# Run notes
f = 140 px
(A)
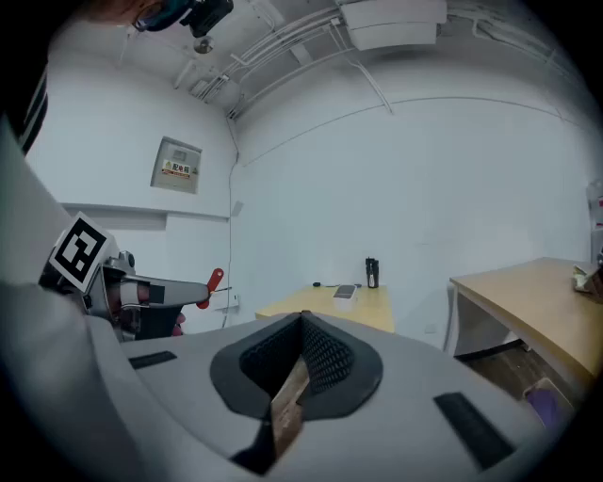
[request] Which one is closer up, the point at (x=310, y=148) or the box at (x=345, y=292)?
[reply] The box at (x=345, y=292)
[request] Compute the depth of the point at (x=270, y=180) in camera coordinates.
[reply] Approx. 131.9 cm
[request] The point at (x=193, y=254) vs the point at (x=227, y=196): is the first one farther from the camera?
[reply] No
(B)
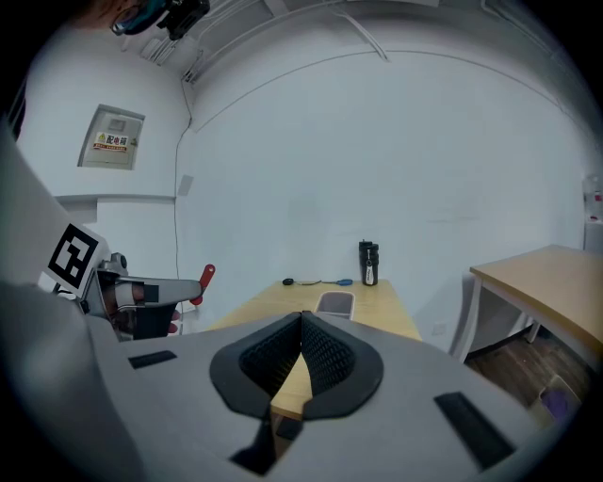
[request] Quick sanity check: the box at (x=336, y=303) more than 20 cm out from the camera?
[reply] Yes
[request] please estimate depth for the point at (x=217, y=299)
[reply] Approx. 101.2 cm
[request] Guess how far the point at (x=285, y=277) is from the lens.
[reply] Approx. 78.0 cm
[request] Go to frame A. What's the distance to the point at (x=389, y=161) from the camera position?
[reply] Approx. 83.6 cm
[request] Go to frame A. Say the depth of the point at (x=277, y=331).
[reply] Approx. 7.9 cm
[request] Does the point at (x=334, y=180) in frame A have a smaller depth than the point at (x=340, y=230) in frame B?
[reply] No
